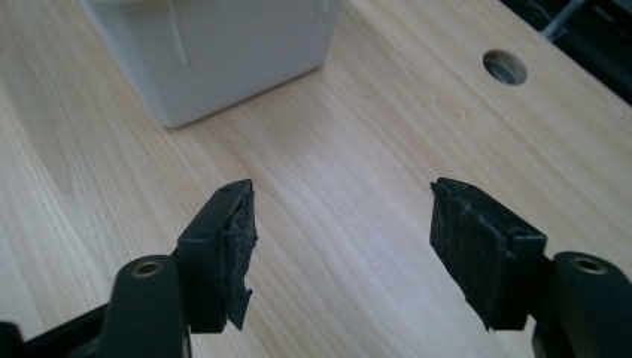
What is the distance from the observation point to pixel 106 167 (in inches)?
8.88

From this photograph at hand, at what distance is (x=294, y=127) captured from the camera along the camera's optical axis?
264 mm

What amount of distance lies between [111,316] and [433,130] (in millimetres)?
279

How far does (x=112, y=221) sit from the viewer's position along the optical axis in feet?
0.693

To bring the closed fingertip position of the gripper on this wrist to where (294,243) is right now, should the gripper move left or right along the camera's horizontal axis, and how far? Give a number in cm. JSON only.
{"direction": "left", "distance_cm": 2.3}

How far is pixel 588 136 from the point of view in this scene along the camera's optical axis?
0.314 m

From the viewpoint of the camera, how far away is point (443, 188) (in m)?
0.093

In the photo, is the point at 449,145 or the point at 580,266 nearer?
the point at 580,266

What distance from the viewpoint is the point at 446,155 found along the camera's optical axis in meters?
0.277

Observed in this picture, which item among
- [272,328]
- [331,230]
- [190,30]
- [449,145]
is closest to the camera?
[190,30]

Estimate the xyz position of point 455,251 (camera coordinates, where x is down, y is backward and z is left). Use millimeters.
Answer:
(20, -88, -38)

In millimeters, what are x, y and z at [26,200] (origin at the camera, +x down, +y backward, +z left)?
(14, -208, 187)

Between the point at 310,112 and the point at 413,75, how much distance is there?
11.5cm

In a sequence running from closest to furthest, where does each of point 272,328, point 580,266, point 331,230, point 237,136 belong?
point 580,266 < point 272,328 < point 331,230 < point 237,136

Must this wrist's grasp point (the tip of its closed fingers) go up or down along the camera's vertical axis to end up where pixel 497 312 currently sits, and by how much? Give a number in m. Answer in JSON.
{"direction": "down", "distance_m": 0.023}

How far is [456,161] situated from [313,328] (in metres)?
0.179

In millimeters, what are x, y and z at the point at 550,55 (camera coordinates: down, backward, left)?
(-137, -359, -263)

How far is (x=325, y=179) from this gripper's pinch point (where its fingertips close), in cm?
13.7

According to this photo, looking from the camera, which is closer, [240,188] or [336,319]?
[240,188]

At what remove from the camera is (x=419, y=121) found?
28.9cm

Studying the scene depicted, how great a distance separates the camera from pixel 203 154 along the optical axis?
0.242 m

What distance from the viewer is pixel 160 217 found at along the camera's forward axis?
0.713ft

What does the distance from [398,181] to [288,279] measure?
11.5 cm

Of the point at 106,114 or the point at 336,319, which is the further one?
the point at 106,114

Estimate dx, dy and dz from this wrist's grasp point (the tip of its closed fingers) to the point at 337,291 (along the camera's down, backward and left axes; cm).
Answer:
(6.8, -10.3, -0.6)

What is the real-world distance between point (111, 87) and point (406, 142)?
0.796 feet

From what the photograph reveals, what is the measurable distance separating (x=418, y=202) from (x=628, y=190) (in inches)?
8.14
